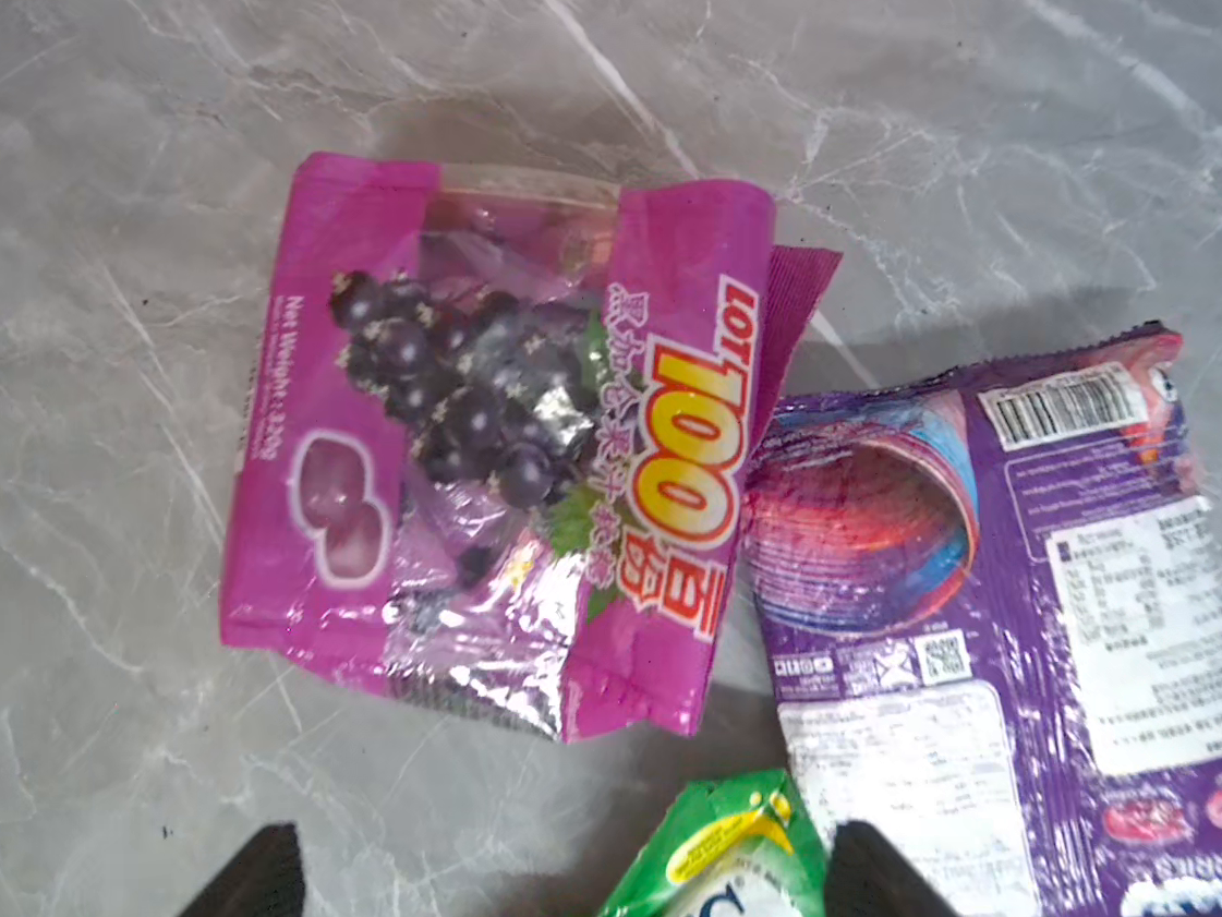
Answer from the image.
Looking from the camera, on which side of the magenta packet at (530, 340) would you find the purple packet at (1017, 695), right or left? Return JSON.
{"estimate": "right"}
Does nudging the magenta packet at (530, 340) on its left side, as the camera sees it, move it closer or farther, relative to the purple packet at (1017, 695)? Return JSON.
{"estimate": "closer"}
